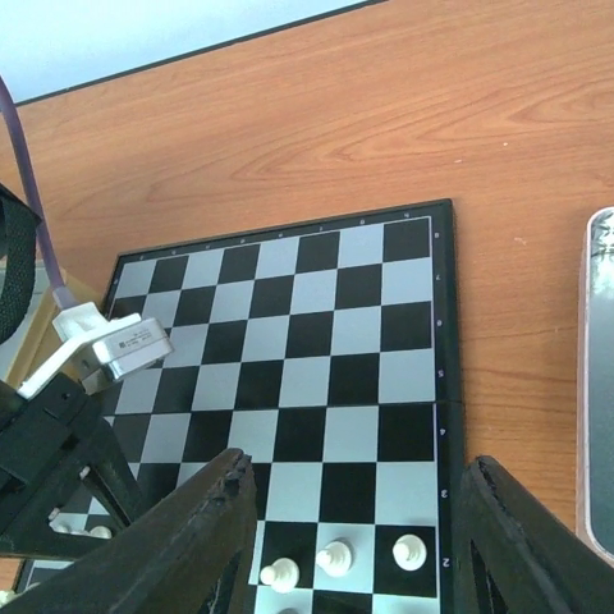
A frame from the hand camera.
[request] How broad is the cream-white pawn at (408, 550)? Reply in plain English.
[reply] 0.016 meters or so.
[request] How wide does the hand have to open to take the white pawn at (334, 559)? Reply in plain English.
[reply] About 0.016 meters, judging by the image.
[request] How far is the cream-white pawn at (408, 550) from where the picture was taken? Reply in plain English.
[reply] That's 0.237 meters.
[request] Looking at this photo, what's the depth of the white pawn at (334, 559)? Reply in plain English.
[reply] It's 0.249 meters away.
